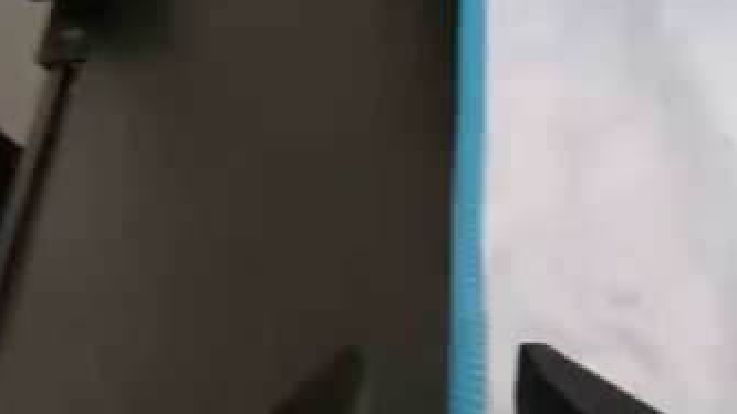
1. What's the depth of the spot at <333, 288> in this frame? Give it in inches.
7.0 in
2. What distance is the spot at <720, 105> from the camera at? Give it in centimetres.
17.2 cm
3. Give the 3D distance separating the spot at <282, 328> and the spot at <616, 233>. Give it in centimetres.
8.3 cm
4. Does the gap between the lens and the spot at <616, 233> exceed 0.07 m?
Yes
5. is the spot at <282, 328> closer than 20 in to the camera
Yes
